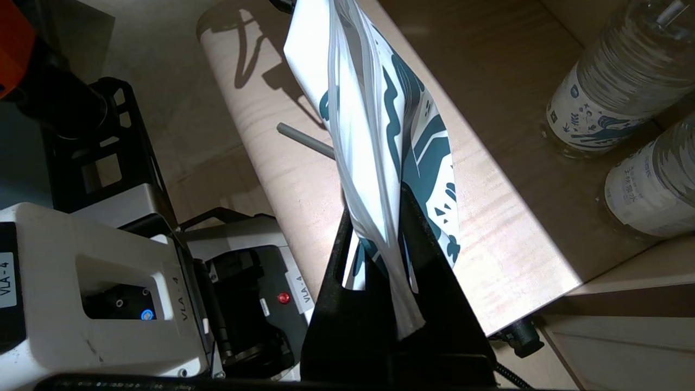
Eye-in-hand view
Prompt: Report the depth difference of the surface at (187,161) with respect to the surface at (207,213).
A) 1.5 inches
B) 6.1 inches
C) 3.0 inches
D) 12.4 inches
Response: D

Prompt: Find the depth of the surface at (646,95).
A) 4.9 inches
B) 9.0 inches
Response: B

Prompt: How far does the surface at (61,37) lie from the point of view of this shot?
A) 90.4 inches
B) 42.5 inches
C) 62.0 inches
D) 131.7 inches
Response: C

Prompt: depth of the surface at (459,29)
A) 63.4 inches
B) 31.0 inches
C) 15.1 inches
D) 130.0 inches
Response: C

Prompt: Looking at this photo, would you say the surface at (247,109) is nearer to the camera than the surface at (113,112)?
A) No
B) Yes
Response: B

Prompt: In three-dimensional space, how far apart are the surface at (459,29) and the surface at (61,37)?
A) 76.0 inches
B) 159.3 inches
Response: A

